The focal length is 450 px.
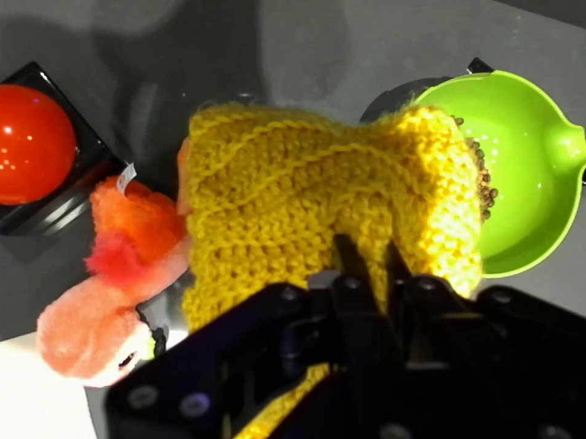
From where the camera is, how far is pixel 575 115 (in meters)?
0.52

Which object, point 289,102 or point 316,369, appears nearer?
point 316,369

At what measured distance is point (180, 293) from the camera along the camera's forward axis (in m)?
0.43

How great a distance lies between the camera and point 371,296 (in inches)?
4.77

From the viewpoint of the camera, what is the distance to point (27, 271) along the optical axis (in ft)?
1.36

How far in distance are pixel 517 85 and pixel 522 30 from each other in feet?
0.49

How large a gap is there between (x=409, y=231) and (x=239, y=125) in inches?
3.38

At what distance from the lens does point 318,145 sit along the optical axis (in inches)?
7.45

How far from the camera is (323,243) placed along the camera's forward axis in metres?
0.17

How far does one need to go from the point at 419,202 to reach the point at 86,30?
389mm

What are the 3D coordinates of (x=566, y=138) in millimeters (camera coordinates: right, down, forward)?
(257, -76, 425)

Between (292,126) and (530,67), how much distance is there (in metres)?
0.44

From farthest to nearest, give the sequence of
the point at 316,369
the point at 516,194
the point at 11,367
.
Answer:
1. the point at 516,194
2. the point at 11,367
3. the point at 316,369

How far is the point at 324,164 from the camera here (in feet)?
0.60

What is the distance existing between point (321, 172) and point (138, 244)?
23.9 centimetres

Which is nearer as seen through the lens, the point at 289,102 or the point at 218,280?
the point at 218,280

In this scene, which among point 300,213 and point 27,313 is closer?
point 300,213

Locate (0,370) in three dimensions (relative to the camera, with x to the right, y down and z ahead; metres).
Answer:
(-0.268, 0.139, 0.407)

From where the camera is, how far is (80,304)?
1.189 ft

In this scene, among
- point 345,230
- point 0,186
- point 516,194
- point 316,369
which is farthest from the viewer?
point 516,194

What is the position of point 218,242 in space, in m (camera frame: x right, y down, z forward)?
(-0.030, 0.009, 0.179)

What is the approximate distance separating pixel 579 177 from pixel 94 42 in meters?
0.47

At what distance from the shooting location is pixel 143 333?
39.4 cm
